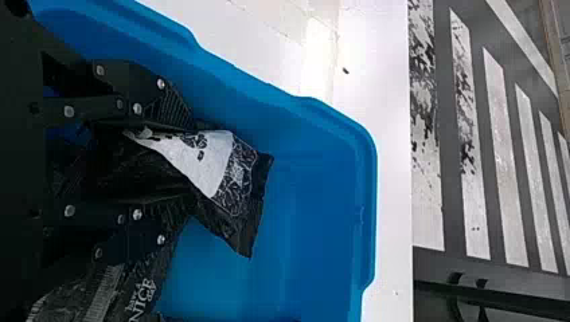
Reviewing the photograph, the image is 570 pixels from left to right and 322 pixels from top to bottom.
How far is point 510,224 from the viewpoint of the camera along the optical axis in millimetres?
2684

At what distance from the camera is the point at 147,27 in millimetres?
150

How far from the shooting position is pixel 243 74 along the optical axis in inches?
7.36

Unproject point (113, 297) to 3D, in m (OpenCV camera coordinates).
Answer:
(-0.089, 0.070, 0.147)

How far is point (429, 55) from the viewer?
2.296 m

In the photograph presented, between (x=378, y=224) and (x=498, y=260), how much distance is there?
2.689 m

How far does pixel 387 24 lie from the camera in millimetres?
447

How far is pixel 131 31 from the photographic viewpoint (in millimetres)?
147

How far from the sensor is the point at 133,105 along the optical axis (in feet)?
0.425

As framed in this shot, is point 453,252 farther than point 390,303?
Yes

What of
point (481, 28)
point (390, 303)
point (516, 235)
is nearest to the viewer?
point (390, 303)

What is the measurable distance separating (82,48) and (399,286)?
0.374m

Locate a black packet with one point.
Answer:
[231, 185]

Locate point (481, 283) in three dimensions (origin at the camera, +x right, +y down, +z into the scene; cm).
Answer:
(141.5, 91.2, 212.0)

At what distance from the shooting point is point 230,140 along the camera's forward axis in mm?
189

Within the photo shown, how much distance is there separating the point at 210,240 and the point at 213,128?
3.33 inches

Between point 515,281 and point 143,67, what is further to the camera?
point 515,281

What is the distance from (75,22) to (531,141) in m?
4.752
